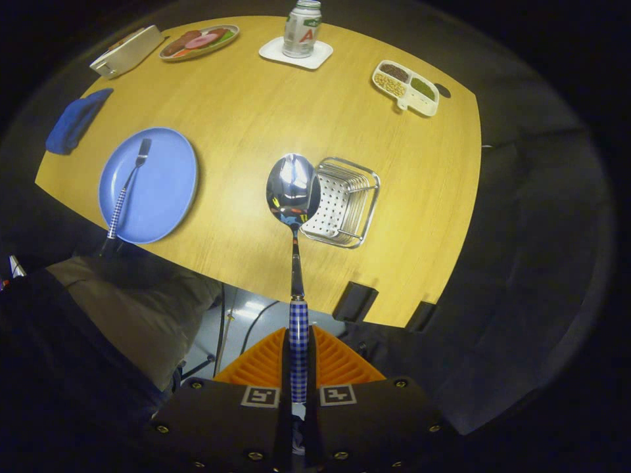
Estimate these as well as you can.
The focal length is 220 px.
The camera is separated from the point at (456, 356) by 405 mm.
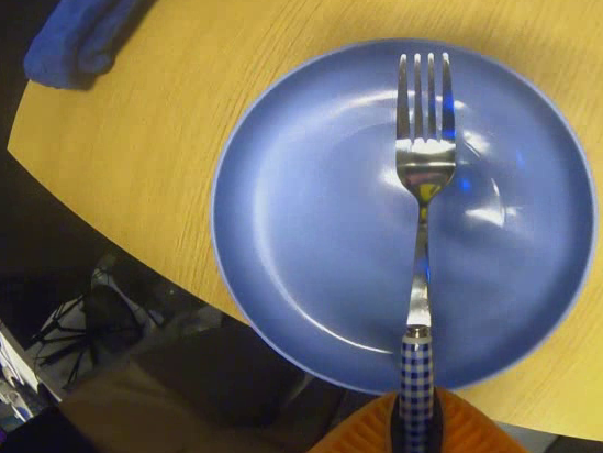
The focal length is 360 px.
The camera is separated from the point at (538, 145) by 152 mm.
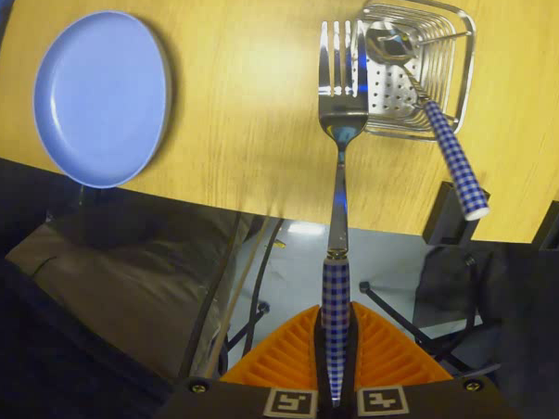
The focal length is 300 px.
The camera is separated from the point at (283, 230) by 1225 mm.
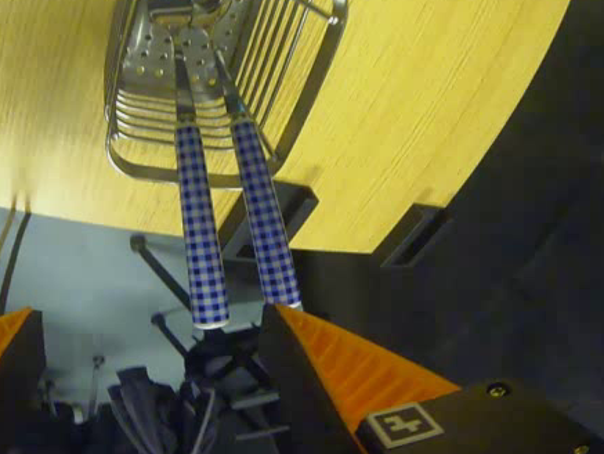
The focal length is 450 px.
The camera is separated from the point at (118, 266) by 1501 mm.
